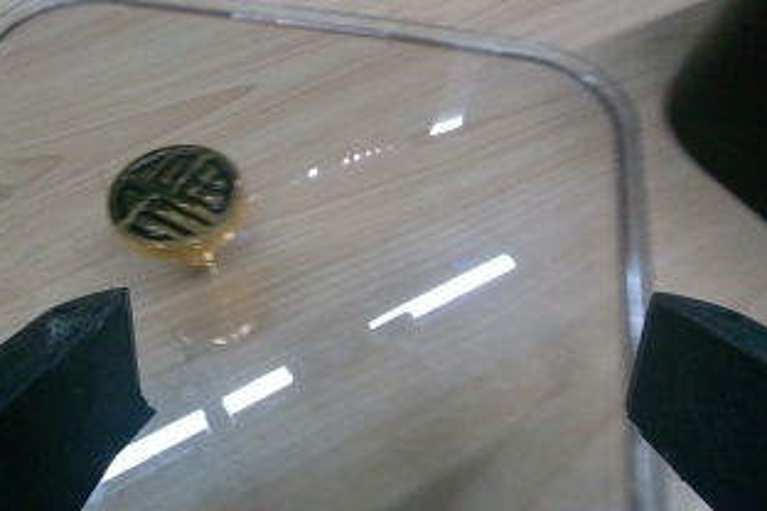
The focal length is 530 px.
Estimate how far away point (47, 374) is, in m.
0.065
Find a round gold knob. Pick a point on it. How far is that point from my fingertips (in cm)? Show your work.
Where the fingertips would meet: at (382, 325), depth ≈ 11.2 cm
Round gold knob: at (175, 202), depth ≈ 12.6 cm
Ahead = object depth - fingertip depth = 12.6 - 11.2 = 1.4 cm
Right of the fingertips ≈ -4.8 cm
Down from the fingertips ≈ -2.8 cm
Distance = √(ahead² + right² + down²) = √(1.4² + (-4.8)² + (-2.8)²) = 5.7 cm
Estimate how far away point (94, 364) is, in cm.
7.5
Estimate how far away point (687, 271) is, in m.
0.156
